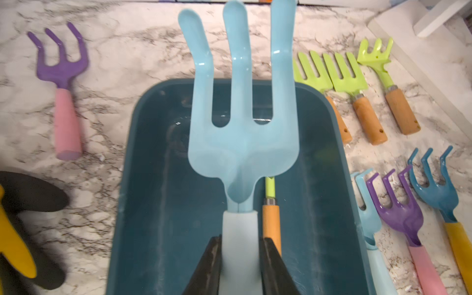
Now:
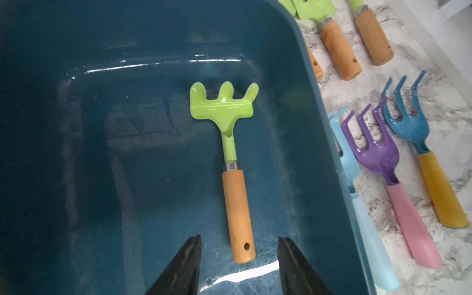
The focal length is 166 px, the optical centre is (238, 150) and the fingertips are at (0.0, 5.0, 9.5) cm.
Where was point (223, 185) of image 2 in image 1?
[262, 215]
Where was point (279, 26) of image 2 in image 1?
[318, 108]
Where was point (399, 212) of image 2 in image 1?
[420, 274]
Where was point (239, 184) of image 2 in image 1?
[275, 216]
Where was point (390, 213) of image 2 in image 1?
[412, 275]
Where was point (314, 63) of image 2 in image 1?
[344, 130]
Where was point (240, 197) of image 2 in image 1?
[275, 227]
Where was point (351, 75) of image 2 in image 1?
[378, 141]
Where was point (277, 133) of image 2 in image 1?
[309, 181]
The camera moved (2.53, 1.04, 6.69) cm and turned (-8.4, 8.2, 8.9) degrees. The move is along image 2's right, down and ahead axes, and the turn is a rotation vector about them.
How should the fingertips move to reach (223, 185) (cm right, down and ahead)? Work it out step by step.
In image 1: (262, 215)
Lens distortion: small
With the camera's turn undone = (262, 215) rotated by (8.4, -8.2, -8.9) degrees = (245, 185)
Shift in x = 245 - 223 = 22 px
Pixels from centre = 245 - 238 = 7 px
Depth = (focal length × move right - pixels from centre × move ahead) / shift = (166 × 2.53 - 7 × 6.69) / 22 = (419.98 - 46.83) / 22 = 373.15 / 22 = 17.0 cm
Right of the camera ≈ -1.5 cm
Down from the camera ≈ 3.4 cm
Offset = (right, down, depth) - fingertips = (-1.5, 3.4, 17.0) - (0.0, 5.0, 9.5) = (-1.5, -1.6, 7.5) cm
If I closed now, would that point be between the fingertips? no
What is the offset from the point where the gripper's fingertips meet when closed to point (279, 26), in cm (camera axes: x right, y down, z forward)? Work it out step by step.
In image 1: (318, 108)
Lens distortion: small, but non-square pixels can throw off triangulation
Estimated depth ≈ 16.1 cm
Right of the camera ≈ 4.0 cm
Down from the camera ≈ -11.3 cm
Offset = (right, down, depth) - fingertips = (4.0, -11.3, 16.1) - (0.0, 5.0, 9.5) = (4.0, -16.3, 6.6) cm
If I closed now, would that point be between the fingertips? no
